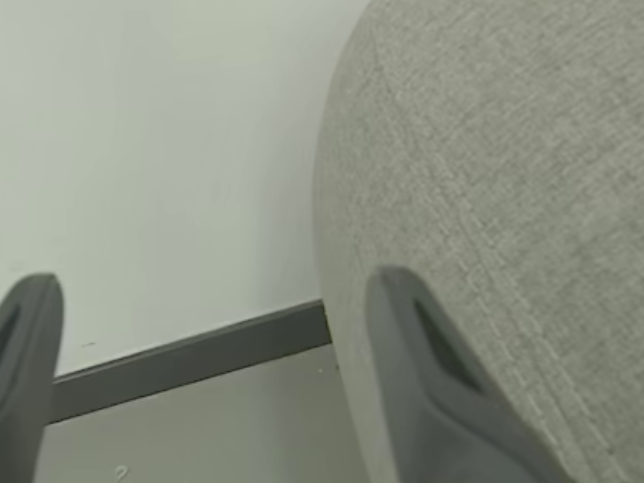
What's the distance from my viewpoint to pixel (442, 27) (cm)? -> 23.5 centimeters
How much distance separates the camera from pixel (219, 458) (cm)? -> 54.0 centimeters
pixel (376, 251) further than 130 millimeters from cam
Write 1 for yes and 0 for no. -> 1
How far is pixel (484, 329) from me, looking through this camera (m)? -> 0.171 meters
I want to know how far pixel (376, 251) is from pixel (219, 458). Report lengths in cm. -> 35.8 centimeters
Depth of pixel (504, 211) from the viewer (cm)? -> 18.0 centimeters
